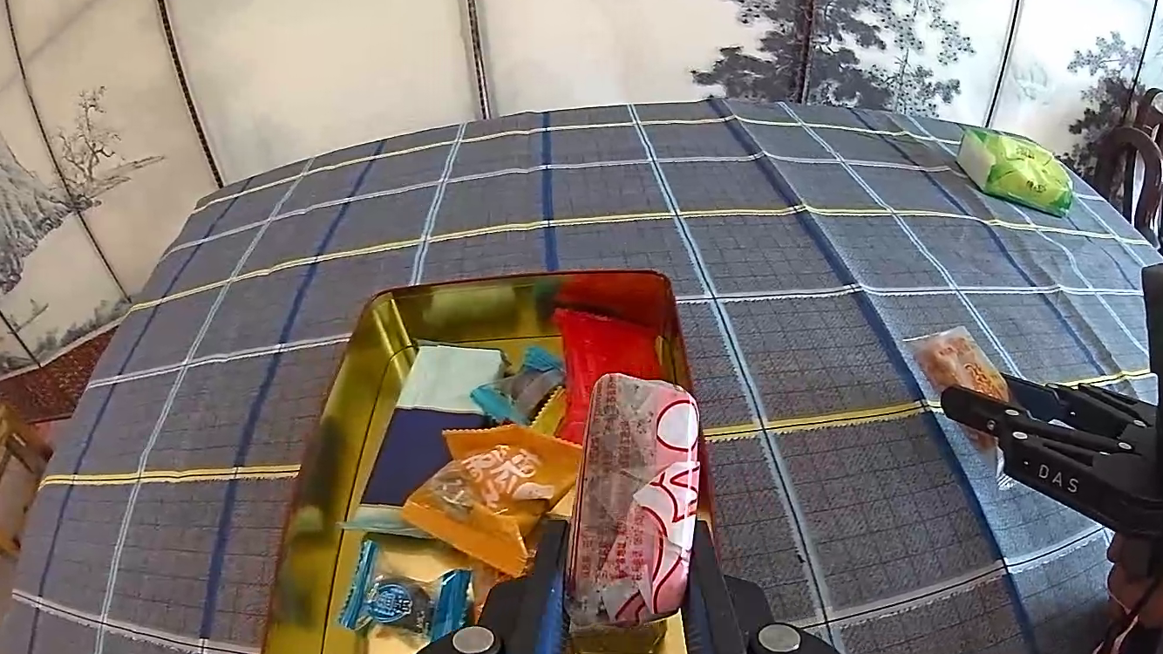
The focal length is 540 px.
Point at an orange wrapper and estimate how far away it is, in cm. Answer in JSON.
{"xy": [492, 488], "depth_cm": 20.8}
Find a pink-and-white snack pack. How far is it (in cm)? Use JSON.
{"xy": [635, 505], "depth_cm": 10.5}
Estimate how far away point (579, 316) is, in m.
0.30
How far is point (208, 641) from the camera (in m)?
0.20
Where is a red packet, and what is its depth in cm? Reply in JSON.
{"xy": [609, 351], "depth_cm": 28.4}
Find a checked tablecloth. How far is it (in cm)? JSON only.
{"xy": [850, 295], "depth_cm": 35.4}
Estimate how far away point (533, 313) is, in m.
0.31
